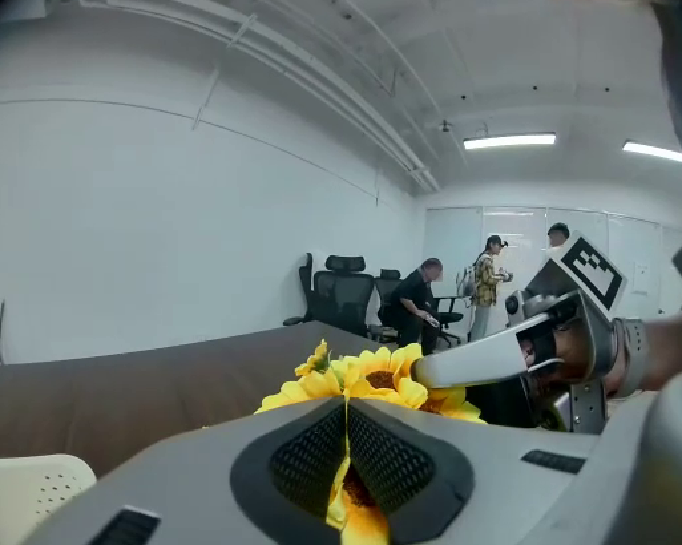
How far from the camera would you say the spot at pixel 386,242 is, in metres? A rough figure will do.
Somewhere near 3.08 m.
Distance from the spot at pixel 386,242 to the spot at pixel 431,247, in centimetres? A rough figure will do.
Straight line: 111 cm.
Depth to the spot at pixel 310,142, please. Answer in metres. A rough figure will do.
Looks like 1.99 m.
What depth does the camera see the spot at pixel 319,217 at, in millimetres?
2154 mm from the camera.
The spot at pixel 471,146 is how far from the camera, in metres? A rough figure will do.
Somewhere near 2.14 m.
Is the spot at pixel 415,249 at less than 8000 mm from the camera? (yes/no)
yes
